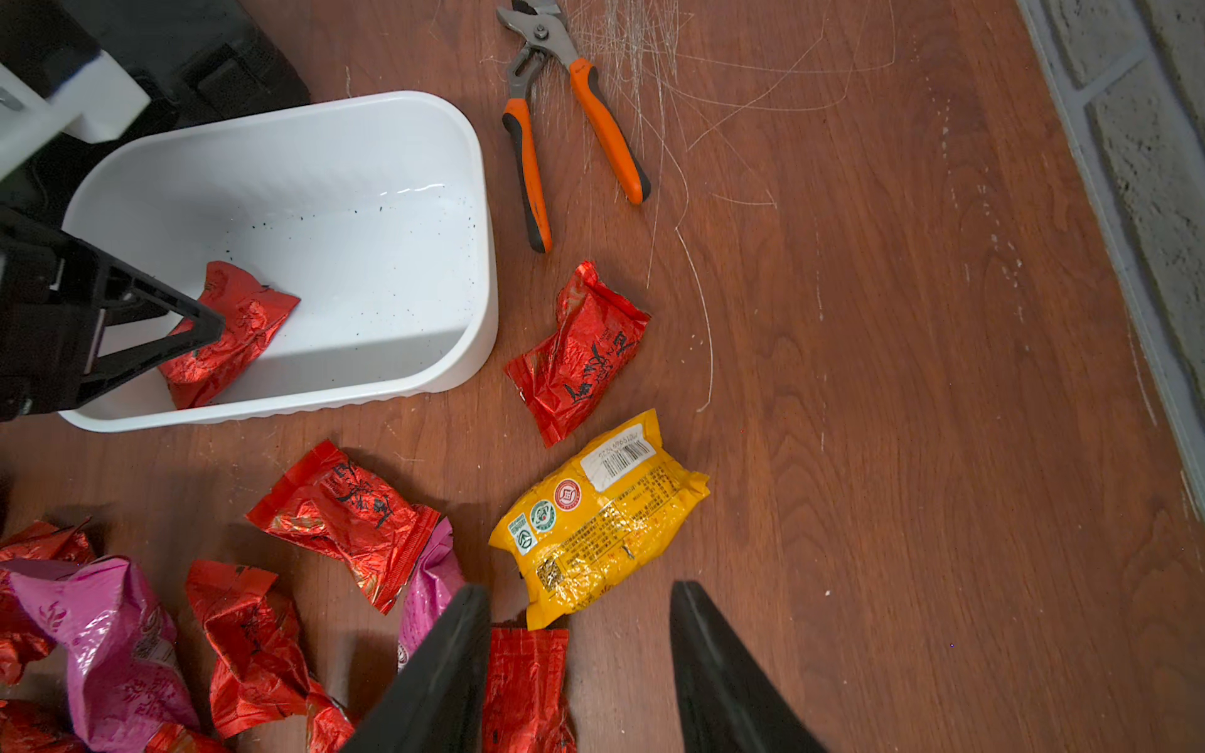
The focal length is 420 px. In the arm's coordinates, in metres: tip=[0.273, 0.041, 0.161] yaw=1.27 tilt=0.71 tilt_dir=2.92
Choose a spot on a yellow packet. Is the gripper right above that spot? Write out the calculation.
Yellow packet: at (599, 514)
Going straight down, the gripper lands at: (601, 539)
Offset right in the picture ≈ -0.001 m
Offset up in the picture ≈ 0.011 m
Picture right, in the arm's axes = (cos(yaw), sin(yaw)) = (cos(1.27), sin(1.27)) = (0.296, 0.955)
Picture up, in the arm's axes = (-sin(yaw), cos(yaw)) = (-0.955, 0.296)
Move = offset right × picture right + offset up × picture up = -0.001 × (0.296, 0.955) + 0.011 × (-0.955, 0.296) = (-0.011, 0.002) m
Goal = tip + move = (0.273, 0.041) + (-0.011, 0.002) = (0.262, 0.043) m
Length of the move = √((-0.011)² + 0.002²) = 0.011 m
Lined up (within 0.02 m)? 0.011 < 0.02, so yes
